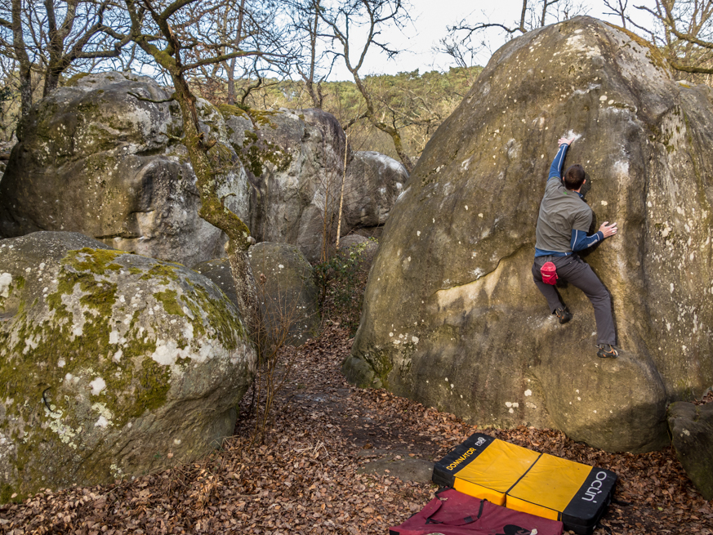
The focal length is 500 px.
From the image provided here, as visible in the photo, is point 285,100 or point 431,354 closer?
point 431,354

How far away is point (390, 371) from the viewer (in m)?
7.55

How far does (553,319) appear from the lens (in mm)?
6070

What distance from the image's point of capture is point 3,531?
3.75 meters

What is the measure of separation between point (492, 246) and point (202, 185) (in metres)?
4.35

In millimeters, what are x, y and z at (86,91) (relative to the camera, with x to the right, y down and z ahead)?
(-5871, -3824, 10674)

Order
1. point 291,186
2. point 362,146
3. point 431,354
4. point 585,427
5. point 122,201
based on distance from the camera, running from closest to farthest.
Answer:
point 585,427
point 431,354
point 122,201
point 291,186
point 362,146

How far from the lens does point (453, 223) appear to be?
7.06 m

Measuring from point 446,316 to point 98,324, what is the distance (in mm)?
4402

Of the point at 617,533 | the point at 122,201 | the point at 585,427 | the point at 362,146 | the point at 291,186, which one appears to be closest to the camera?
the point at 617,533

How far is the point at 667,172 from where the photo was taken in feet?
20.1

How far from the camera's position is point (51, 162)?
34.3 ft

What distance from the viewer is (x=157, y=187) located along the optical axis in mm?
10640

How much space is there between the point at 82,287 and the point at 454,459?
13.3ft

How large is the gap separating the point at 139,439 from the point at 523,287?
4723 millimetres

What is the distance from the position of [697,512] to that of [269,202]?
11.4 m

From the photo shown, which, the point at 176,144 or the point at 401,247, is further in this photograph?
the point at 176,144

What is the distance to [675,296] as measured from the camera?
5.93 m

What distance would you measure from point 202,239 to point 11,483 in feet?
26.1

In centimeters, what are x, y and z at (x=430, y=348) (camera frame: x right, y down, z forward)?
(104, 114, 710)

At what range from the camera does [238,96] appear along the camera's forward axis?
69.4 ft

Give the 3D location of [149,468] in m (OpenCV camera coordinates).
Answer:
(-1.91, 1.85, 4.55)

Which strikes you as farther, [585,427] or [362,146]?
[362,146]
